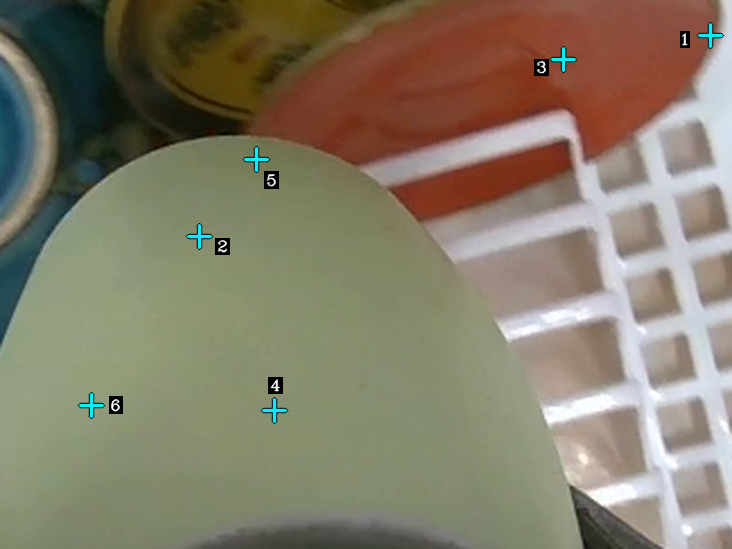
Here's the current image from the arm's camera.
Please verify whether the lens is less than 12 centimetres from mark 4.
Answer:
Yes.
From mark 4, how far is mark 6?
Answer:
About 2.0 centimetres.
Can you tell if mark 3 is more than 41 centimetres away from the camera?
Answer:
No.
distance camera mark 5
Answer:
About 14.6 centimetres.
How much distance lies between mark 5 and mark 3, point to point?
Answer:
About 11.1 centimetres.
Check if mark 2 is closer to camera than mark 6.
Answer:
No.
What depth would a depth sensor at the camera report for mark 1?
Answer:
About 23.1 centimetres.
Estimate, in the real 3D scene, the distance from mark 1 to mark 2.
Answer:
About 15.6 centimetres.
